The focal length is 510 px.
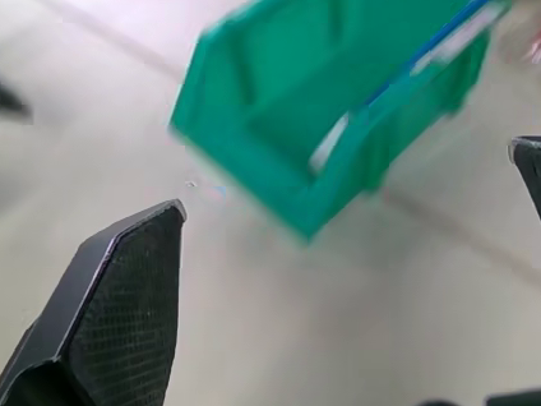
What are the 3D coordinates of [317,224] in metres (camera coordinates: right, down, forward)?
(0.023, 0.010, 0.242)

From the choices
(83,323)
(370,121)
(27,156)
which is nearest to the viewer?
(83,323)

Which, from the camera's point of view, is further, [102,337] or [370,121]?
[370,121]

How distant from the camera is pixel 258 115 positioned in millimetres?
312

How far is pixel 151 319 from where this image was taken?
8.5 cm

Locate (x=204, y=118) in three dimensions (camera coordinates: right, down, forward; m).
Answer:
(-0.037, -0.049, 0.288)

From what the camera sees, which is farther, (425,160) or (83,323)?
(425,160)

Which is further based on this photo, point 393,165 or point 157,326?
point 393,165

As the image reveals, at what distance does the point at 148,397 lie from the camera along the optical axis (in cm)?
8.1

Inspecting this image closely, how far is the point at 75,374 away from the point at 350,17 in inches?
12.03

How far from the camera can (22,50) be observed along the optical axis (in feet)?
1.228

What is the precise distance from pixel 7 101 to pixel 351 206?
232mm

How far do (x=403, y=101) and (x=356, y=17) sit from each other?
4.66 inches

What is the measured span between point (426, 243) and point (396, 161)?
5.2 centimetres

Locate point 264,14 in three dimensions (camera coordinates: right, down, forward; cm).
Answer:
(-0.3, -10.7, 27.9)

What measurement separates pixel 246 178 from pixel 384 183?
3.21 inches

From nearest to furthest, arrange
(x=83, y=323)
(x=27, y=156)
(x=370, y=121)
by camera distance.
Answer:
(x=83, y=323)
(x=370, y=121)
(x=27, y=156)

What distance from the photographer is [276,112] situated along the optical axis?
1.025ft

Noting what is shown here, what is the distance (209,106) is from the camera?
29.9 centimetres

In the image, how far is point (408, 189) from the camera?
279mm

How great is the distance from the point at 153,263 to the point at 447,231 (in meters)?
0.212

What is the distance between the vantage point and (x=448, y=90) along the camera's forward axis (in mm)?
271

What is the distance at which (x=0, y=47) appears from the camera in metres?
0.375
